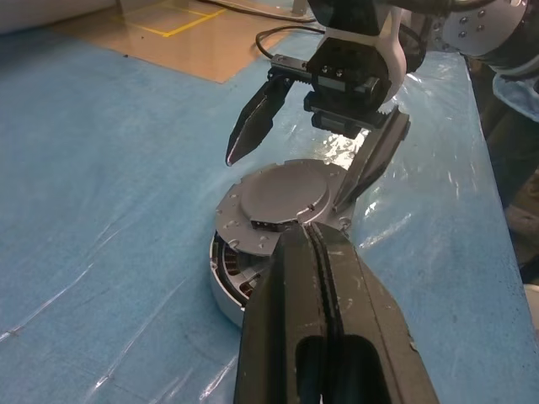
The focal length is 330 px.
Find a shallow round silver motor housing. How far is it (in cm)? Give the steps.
Position in the image: (275, 197)
Edges: (211, 279), (336, 165)
Apparent size = sqrt((336 - 211)^2 + (279 - 165)^2) = 169 px
Real size ≈ 10.5 cm
Distance from the camera = focal length * real size / apparent size = 330 * 10.5 / 169 = 20.5 cm
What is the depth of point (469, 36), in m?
0.268
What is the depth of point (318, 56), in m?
0.207
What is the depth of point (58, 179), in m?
0.274
